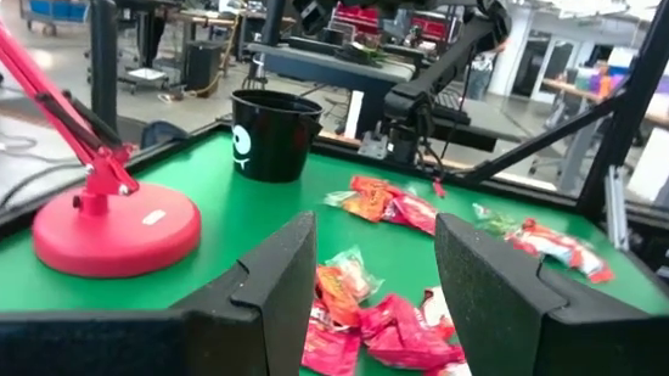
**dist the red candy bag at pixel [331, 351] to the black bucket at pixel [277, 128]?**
33.1 cm.

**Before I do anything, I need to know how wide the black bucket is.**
12.1 cm.

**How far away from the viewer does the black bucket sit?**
56.0 cm.

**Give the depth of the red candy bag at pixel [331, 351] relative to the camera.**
30.4 cm.

